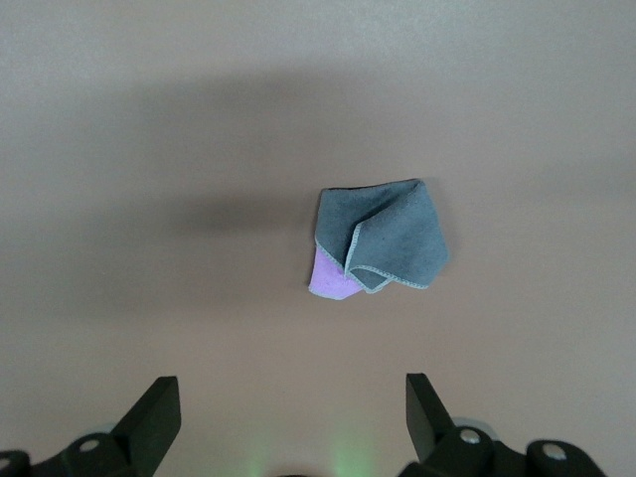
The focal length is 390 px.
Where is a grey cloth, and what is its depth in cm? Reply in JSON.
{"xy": [379, 233], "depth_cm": 39.2}
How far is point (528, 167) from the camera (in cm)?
38.6
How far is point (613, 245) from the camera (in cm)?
42.2
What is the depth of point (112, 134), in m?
0.38
